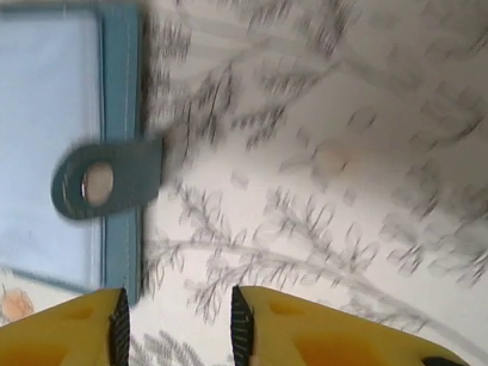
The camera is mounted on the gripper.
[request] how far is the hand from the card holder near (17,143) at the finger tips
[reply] 10.2 cm
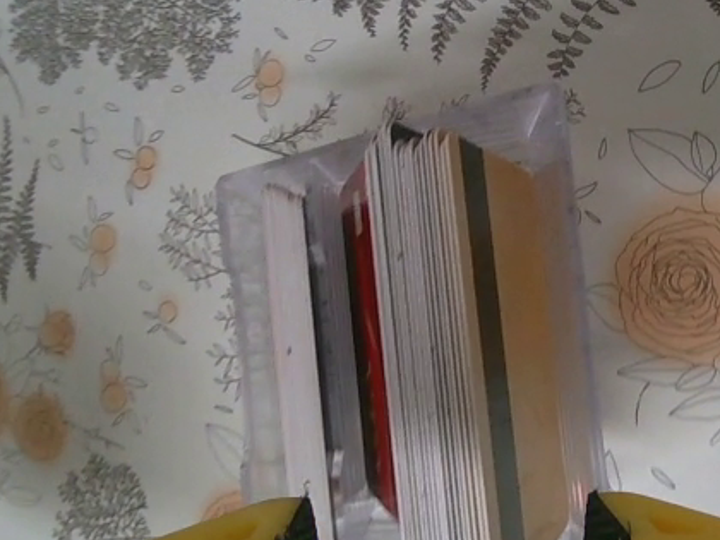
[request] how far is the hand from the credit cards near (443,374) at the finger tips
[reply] 2.9 cm
